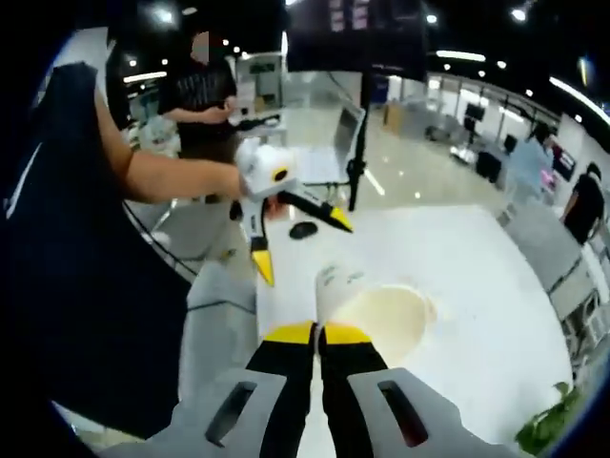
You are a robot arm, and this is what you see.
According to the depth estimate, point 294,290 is 0.52 m from the camera.
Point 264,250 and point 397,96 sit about 5.71 m from each other.
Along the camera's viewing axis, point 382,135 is 4.43 m out.
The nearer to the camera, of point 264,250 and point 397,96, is point 264,250.
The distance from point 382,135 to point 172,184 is 5.14 m.
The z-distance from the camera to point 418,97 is 3.80 m.
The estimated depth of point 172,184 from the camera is 0.30 m.
